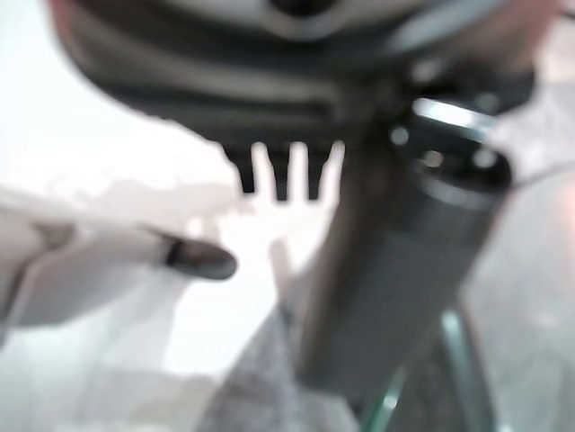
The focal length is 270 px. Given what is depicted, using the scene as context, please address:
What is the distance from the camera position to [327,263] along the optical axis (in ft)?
0.214

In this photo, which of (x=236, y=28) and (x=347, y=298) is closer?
(x=236, y=28)

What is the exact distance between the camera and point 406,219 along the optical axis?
0.153ft

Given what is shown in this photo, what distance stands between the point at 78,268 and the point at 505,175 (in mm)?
191

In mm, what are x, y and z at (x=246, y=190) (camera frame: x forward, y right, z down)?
(185, -37, -25)

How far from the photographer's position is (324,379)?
0.298 feet

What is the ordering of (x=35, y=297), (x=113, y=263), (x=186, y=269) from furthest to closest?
(x=186, y=269), (x=113, y=263), (x=35, y=297)

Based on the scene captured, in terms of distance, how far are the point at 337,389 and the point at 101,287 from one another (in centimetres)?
16.9

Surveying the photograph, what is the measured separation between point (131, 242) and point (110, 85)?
0.223 m

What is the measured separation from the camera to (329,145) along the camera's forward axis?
0.213 ft

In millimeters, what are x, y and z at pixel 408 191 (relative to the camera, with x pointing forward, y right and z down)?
(45, 18, -6)

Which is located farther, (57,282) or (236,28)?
(57,282)

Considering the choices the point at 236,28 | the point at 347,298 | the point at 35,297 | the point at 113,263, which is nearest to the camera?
the point at 236,28

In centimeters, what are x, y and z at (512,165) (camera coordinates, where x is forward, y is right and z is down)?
(4.7, 3.6, -1.1)

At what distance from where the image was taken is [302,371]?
0.311 feet

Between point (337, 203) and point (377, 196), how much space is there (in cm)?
1.6

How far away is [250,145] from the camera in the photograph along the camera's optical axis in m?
0.073

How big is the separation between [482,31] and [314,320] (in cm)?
6.9

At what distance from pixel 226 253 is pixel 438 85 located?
46.9cm

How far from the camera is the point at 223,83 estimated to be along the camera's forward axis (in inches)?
1.71

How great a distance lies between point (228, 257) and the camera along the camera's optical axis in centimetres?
48.2

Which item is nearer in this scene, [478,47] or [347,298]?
[478,47]

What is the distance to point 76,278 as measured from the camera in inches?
5.92
